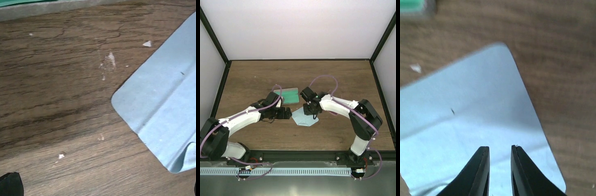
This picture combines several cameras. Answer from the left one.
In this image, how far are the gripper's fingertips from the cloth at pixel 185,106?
About 13 cm.

